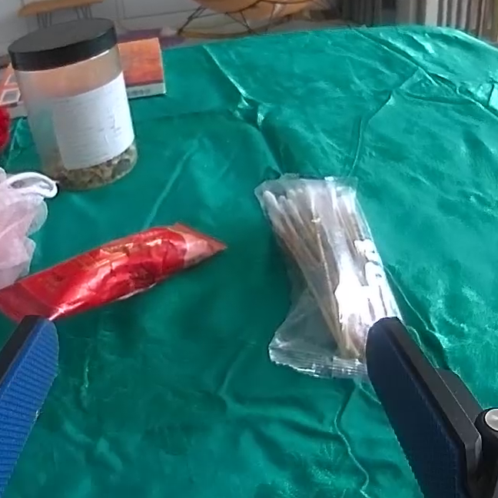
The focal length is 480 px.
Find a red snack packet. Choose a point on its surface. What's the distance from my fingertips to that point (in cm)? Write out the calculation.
Where the fingertips would meet: pixel (211, 326), depth ≈ 12.9 cm
Red snack packet: pixel (121, 267), depth ≈ 24.1 cm
Forward = object depth − fingertip depth = 24.1 − 12.9 = 11.2 cm
Right of the fingertips ≈ -4.6 cm
Down from the fingertips ≈ 0.1 cm
Straight-line distance = √(forward² + right² + down²) = √(11.2² + (-4.6)² + 0.1²) = 12.1 cm
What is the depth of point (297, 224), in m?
0.259
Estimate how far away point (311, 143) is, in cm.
38.1
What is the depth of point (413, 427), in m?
0.079
